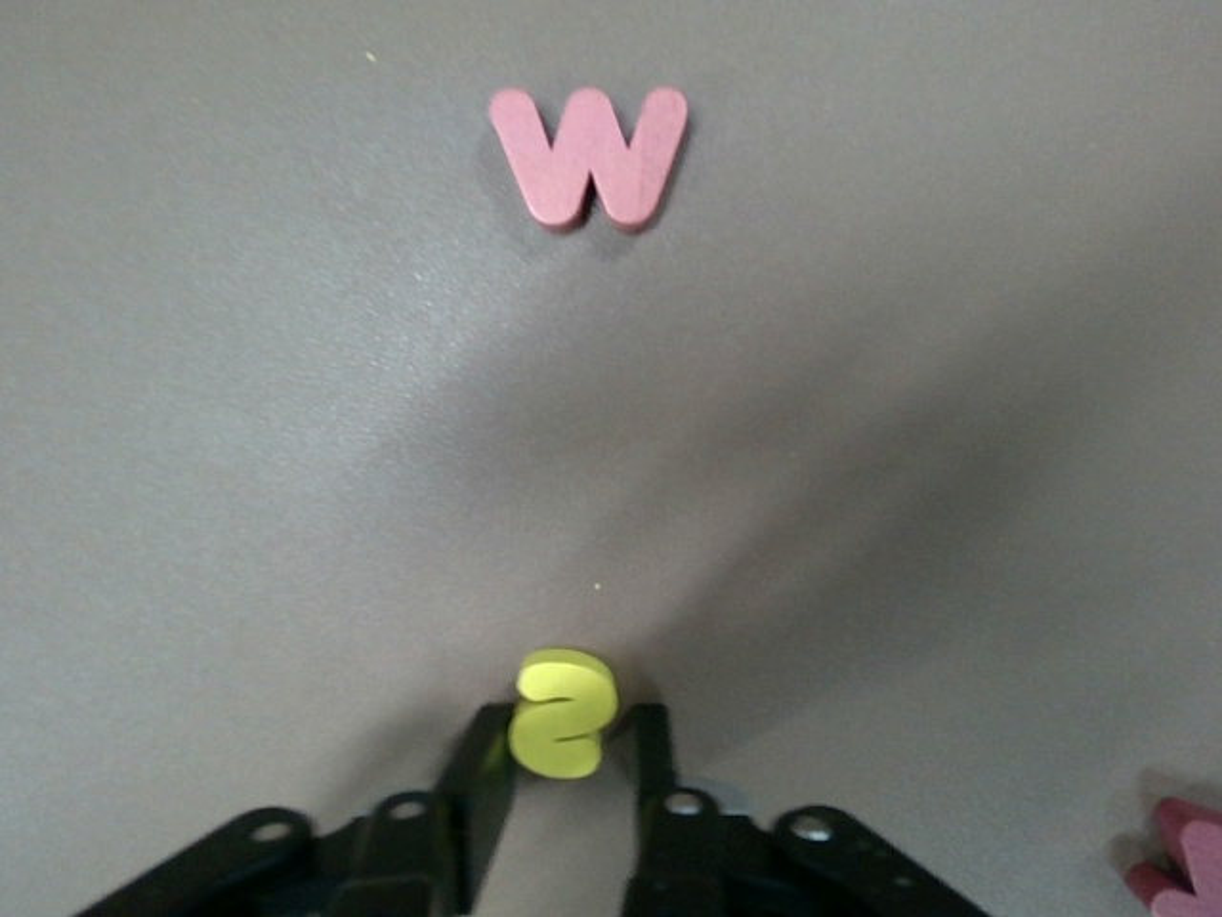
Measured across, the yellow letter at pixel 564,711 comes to 1.9 cm.
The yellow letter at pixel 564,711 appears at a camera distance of 14.6 cm.
